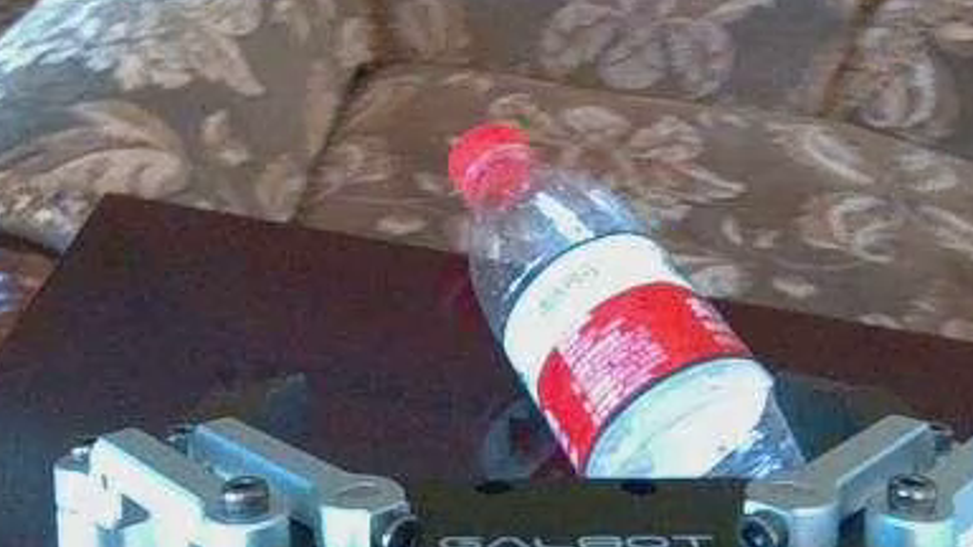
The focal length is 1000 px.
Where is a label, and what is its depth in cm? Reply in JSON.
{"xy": [609, 320], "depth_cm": 29.4}
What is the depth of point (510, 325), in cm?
32.0
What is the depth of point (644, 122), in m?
1.232
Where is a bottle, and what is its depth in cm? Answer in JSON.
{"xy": [644, 383], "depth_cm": 27.7}
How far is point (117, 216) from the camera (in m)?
0.387
